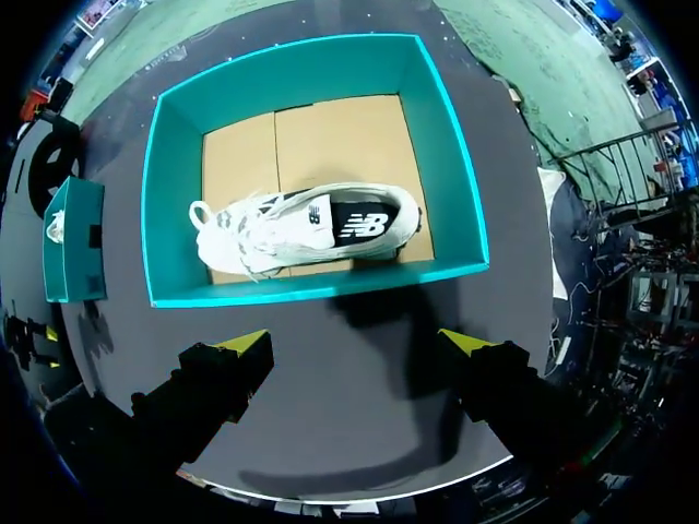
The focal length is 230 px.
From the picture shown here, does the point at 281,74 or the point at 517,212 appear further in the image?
the point at 517,212

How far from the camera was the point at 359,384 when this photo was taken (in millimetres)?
328

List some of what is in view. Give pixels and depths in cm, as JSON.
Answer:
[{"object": "box", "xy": [176, 207], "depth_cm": 25.1}]

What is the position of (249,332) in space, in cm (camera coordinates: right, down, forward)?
(-16.7, 12.8, 32.5)

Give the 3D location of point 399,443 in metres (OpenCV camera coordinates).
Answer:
(0.087, 0.375, 0.329)

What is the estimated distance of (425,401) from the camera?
0.330 meters

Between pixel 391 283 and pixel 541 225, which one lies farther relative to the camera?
pixel 541 225

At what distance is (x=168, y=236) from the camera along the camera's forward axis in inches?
9.10

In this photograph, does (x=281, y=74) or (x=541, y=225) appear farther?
(x=541, y=225)

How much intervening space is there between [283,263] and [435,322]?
23.9cm

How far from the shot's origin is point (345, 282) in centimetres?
20.7

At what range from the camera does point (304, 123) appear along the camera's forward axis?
0.322 metres

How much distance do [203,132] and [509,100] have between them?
619mm

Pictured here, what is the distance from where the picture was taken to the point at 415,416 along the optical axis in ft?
1.082

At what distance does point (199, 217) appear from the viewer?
0.310m

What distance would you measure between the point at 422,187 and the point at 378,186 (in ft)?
0.414

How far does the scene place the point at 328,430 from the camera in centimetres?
32.6

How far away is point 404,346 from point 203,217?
38.1cm
